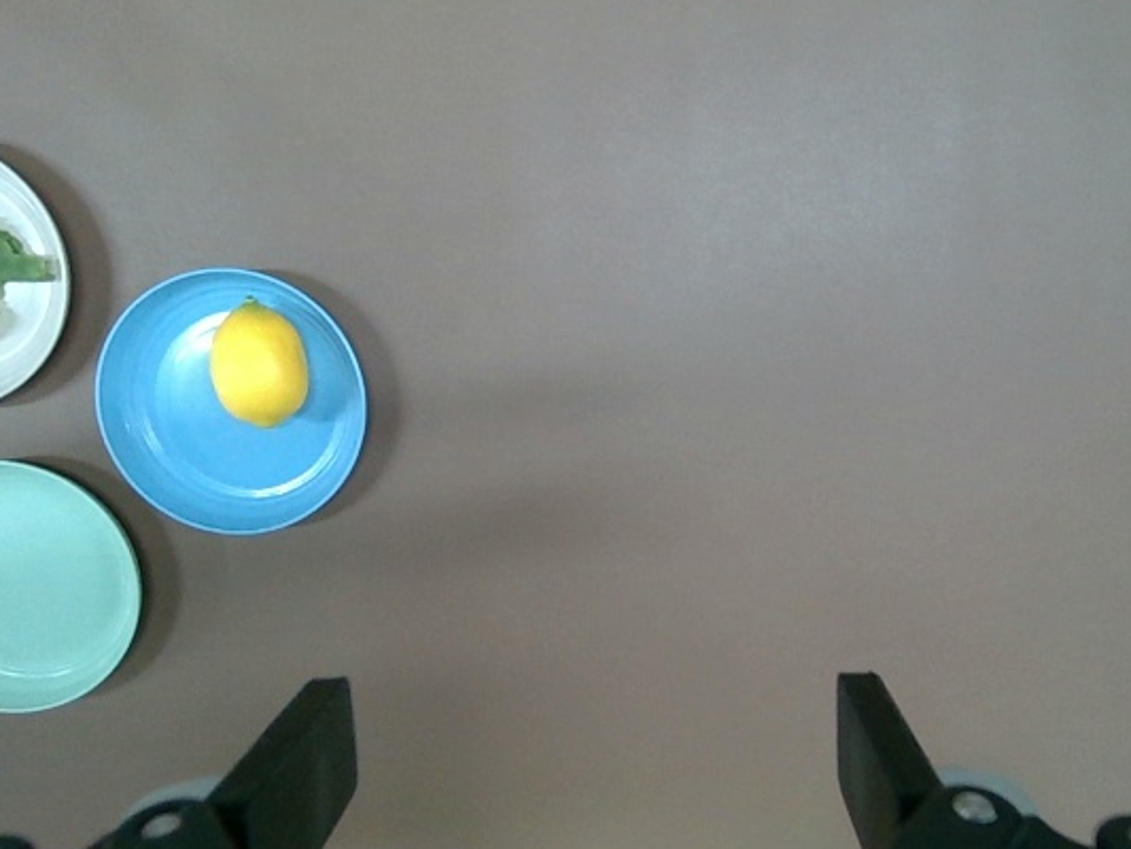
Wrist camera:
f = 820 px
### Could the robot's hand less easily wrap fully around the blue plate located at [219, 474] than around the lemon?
Yes.

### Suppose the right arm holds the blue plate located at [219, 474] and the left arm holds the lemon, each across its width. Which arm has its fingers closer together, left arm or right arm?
Left arm.

